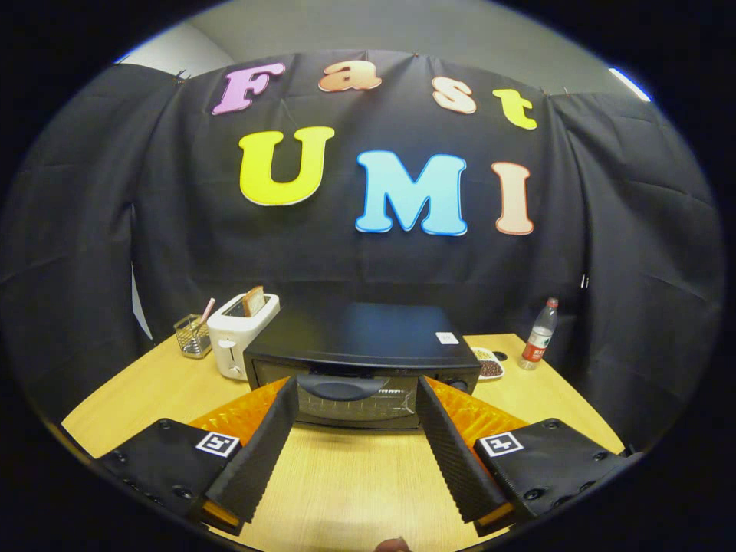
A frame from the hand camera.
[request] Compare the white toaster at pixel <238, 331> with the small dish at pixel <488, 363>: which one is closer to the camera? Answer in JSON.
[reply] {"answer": "white toaster"}
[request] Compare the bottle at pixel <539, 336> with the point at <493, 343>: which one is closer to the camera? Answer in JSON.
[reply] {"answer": "bottle at pixel <539, 336>"}
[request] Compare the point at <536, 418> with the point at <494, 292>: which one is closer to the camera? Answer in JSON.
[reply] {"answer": "point at <536, 418>"}
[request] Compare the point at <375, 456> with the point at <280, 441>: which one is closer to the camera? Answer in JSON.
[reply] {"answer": "point at <280, 441>"}
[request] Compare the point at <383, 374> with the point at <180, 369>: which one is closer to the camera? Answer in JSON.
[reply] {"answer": "point at <383, 374>"}
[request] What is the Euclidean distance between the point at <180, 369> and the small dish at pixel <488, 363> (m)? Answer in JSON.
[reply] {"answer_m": 0.744}
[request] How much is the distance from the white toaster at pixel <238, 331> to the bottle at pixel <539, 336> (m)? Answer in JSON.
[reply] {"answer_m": 0.691}
